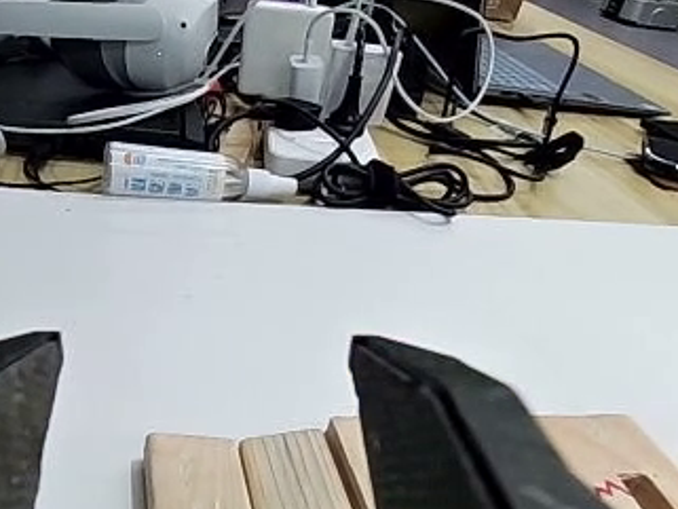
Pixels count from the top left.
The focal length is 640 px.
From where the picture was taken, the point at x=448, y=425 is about 3 in away.
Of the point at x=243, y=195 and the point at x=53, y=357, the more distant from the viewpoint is the point at x=243, y=195.
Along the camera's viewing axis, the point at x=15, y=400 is 3 in out.
